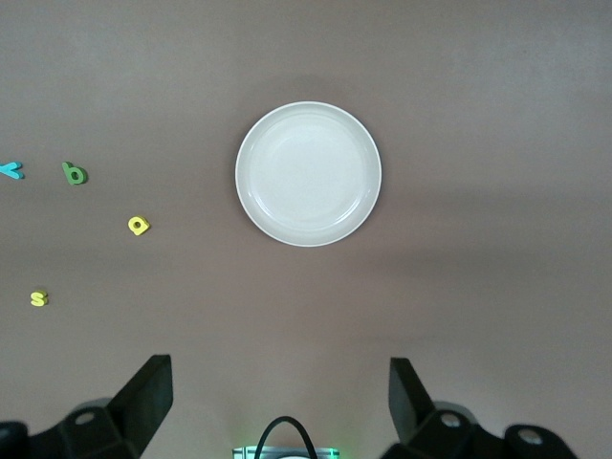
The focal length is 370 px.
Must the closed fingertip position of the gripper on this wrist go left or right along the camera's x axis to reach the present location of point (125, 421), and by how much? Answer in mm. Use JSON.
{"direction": "left", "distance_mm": 46}

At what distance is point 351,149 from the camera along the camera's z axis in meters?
0.506

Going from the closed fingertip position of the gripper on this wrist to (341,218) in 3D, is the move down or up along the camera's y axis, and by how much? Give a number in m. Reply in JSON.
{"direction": "up", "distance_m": 0.078}

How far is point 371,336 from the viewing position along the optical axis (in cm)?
60.5

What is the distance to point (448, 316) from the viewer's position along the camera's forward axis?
0.594m

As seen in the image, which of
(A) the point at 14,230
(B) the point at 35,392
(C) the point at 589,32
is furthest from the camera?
(B) the point at 35,392

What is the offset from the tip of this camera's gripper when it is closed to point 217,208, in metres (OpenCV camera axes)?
(-0.122, -0.092, 0.378)

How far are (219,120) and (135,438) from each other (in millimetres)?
447

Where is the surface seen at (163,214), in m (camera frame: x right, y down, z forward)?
(-0.213, -0.024, 0.544)

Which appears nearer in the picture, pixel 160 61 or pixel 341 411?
pixel 160 61

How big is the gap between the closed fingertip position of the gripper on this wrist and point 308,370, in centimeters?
49.5

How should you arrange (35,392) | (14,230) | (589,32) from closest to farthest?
1. (589,32)
2. (14,230)
3. (35,392)

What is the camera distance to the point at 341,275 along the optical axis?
573 mm

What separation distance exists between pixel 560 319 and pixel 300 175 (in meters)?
0.483

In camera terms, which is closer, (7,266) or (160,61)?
(160,61)

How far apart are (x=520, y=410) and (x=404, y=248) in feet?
1.265

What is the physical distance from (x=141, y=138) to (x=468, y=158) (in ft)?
1.503

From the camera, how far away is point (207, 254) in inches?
22.17

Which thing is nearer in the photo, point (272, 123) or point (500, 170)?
point (272, 123)

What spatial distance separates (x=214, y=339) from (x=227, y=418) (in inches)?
6.42

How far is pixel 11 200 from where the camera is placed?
21.11 inches

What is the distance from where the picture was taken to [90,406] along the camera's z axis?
109mm

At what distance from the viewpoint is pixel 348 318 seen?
0.596 meters

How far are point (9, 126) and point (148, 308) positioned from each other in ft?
1.055

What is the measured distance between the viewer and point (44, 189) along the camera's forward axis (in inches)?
20.92

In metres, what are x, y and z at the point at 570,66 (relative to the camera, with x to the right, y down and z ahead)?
(0.346, -0.218, 0.484)

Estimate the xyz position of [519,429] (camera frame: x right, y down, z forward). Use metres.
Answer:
(0.058, 0.054, 0.100)
